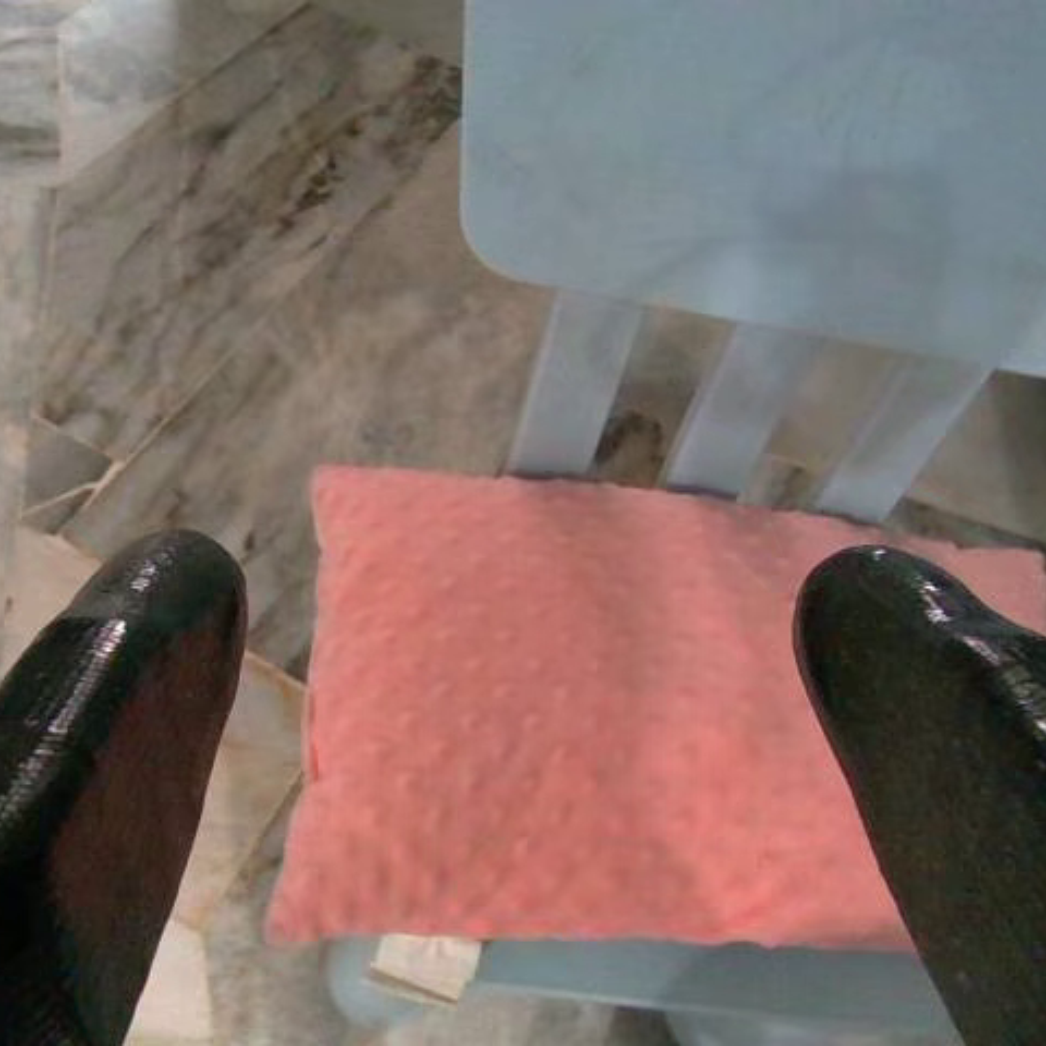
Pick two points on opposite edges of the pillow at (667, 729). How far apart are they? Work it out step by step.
Actual size ≈ 21.9 cm
Opposite edges: (653, 936), (683, 494)
Apparent size = √((683 − 653)² + (936 − 494)²) = 443 px
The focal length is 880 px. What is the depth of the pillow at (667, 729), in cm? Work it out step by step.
Distance from the camera = focal length × actual size ÷ apparent size = 880 × 21.9 ÷ 443 = 43.5 cm
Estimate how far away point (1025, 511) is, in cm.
96.0
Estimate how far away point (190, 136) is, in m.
1.05
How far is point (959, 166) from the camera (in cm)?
35.4
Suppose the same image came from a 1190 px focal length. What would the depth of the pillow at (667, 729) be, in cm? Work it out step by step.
Distance from the camera = focal length × actual size ÷ apparent size = 1190 × 21.9 ÷ 443 = 58.8 cm
